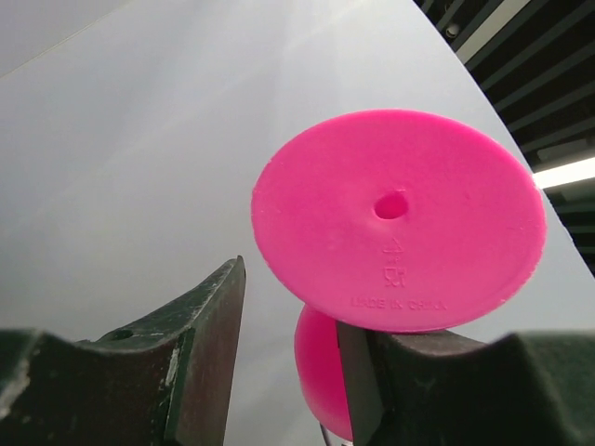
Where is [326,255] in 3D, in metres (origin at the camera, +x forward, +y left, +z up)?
(0.090, -0.009, -0.007)

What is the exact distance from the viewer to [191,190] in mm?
599

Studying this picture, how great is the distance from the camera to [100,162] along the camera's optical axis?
60.6 cm

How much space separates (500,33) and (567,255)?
2.137 meters

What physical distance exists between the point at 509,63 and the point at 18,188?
2.646 meters

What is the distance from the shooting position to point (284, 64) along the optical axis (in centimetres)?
61.5

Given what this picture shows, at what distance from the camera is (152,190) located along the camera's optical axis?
60.0 cm

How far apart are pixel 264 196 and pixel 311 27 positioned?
622 mm

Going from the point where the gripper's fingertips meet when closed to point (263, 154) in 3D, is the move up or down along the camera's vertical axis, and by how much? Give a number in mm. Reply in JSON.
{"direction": "up", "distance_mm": 135}

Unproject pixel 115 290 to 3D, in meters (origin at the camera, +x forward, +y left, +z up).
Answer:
(0.591, 0.286, -0.106)

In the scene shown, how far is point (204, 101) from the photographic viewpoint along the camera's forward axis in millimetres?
612

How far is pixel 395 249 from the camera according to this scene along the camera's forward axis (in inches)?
3.47

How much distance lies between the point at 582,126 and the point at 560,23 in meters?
0.624

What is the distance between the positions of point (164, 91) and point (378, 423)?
65.0 cm

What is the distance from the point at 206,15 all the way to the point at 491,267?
0.693 meters

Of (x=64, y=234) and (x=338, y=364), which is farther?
(x=64, y=234)

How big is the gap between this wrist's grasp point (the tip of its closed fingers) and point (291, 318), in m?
0.452

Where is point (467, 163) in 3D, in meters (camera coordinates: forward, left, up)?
(0.092, -0.045, 0.016)

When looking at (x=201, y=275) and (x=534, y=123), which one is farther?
(x=534, y=123)

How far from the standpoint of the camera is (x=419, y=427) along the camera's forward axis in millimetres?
57

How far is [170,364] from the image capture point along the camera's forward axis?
0.064 metres

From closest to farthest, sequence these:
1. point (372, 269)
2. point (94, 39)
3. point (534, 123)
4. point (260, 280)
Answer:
point (372, 269)
point (260, 280)
point (94, 39)
point (534, 123)

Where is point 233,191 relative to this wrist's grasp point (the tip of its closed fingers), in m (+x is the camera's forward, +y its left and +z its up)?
(0.447, 0.091, 0.074)

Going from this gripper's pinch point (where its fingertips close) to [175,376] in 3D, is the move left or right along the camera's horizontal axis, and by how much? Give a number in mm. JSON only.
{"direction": "left", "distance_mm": 19}

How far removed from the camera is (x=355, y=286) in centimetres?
8.6

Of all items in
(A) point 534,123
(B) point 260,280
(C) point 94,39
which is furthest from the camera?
(A) point 534,123

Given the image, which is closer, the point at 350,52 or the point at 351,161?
the point at 351,161
